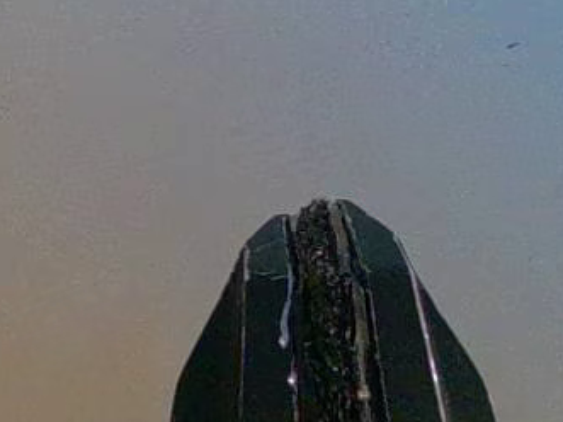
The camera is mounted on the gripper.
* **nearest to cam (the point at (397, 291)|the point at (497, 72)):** The point at (397, 291).
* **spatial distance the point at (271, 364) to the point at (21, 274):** 19.9 cm.
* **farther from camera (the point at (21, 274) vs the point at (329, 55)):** The point at (21, 274).
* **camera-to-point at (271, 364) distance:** 7.7 cm.
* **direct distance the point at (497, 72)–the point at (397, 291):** 13.7 cm.
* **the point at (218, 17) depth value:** 19.6 cm.
